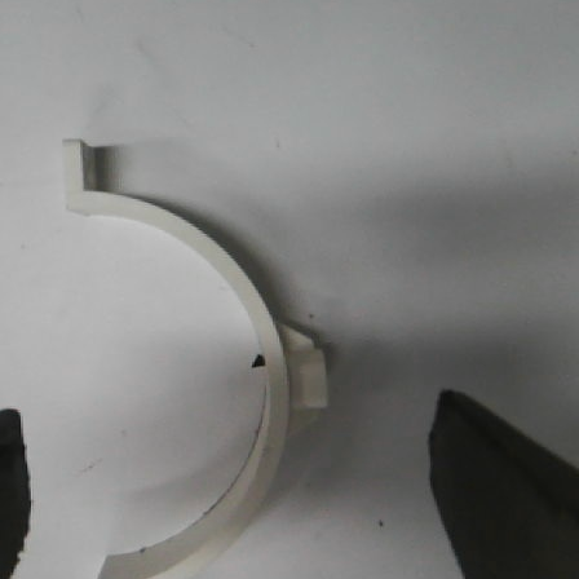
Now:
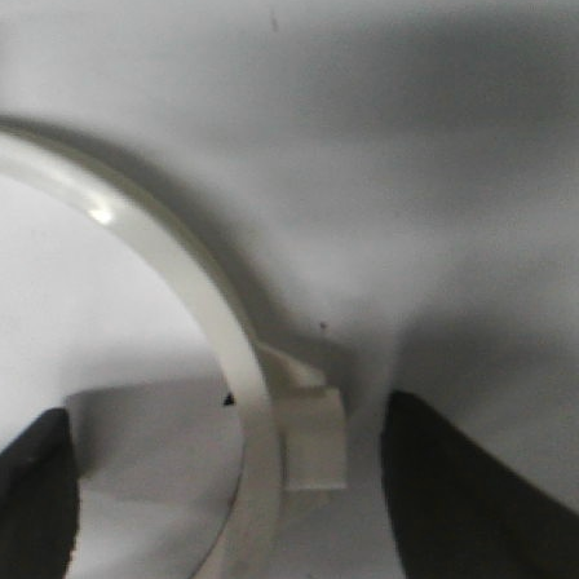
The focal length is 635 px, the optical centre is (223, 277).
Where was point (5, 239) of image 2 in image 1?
[124, 265]
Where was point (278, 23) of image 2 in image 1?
[281, 146]
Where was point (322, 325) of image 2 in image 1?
[310, 315]
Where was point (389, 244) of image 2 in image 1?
[348, 267]
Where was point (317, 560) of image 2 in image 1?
[312, 472]
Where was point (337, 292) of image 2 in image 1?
[319, 296]
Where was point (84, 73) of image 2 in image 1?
[174, 172]
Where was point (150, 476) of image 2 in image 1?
[206, 414]
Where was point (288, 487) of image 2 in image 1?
[293, 405]
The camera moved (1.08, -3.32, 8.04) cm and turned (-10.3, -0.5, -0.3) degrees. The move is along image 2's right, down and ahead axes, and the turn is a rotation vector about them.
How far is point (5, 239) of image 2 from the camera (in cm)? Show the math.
Same point in image 1: (124, 265)
Lens distortion: small
With the camera's turn undone = (124, 265) rotated by (10.3, 0.5, 0.3) degrees = (128, 149)
Shift in x = 128 − 5 = 123 px
Pixels from centre = 128 − 223 = -95 px
Depth = (focal length × move right − pixels from centre × move ahead) / shift = (635 × 1.08 − (-95) × 8.04) / 123 = (685.8 − (-763.8)) / 123 = 1449.6 / 123 = 11.8 cm
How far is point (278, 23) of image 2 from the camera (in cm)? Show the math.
Same point in image 1: (281, 146)
Lens distortion: small
With the camera's turn undone = (281, 146) rotated by (10.3, 0.5, 0.3) degrees = (291, 21)
Shift in x = 291 − 278 = 13 px
Pixels from centre = 291 − 223 = 68 px
Depth = (focal length × move right − pixels from centre × move ahead) / shift = (635 × 1.08 − 68 × 8.04) / 13 = (685.8 − 546.72) / 13 = 139.08 / 13 = 10.7 cm
